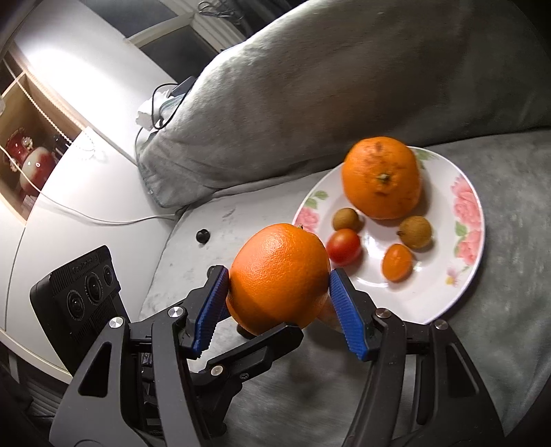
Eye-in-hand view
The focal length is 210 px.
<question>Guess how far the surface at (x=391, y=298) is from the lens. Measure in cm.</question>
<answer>~13.6 cm</answer>
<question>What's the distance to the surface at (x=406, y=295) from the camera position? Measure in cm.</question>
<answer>~12.8 cm</answer>
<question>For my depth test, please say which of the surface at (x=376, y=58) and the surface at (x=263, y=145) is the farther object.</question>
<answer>The surface at (x=263, y=145)</answer>
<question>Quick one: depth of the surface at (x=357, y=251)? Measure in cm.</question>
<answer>~17.0 cm</answer>
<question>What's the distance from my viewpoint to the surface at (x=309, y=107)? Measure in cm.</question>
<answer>~20.0 cm</answer>
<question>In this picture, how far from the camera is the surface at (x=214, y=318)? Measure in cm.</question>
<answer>~8.5 cm</answer>
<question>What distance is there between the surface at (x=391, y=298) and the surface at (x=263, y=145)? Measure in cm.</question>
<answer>~23.0 cm</answer>
